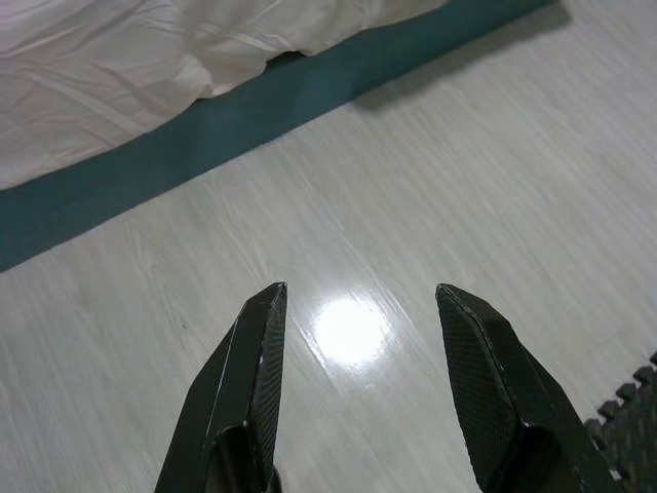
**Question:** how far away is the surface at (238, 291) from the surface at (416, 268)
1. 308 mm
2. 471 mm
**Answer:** 1

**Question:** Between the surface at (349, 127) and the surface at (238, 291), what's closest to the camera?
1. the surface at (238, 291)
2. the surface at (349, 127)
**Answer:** 1

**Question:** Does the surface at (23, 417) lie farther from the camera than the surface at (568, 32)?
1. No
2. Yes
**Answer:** 1

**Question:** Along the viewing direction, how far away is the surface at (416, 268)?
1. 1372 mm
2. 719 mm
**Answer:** 2

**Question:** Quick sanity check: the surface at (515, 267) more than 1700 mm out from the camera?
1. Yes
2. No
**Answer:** 2

